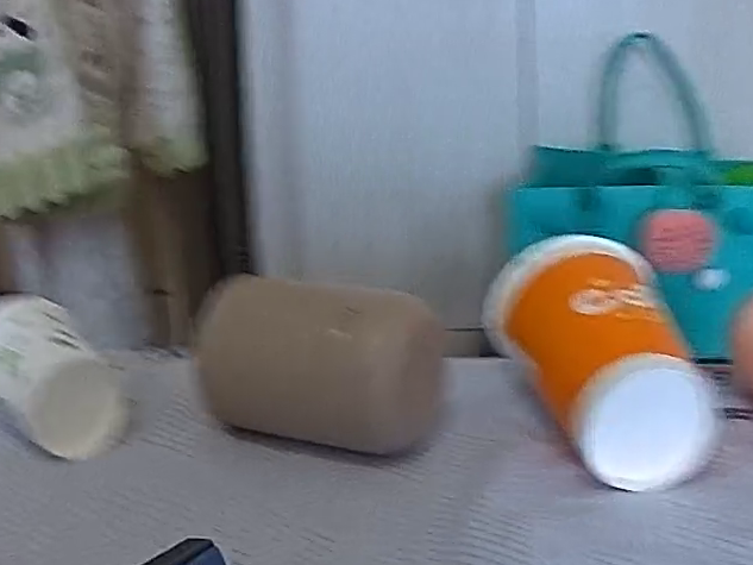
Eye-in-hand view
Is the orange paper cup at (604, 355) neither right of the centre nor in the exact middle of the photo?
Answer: No.
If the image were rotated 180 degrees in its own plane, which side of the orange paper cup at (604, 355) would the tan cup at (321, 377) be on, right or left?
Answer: Right.
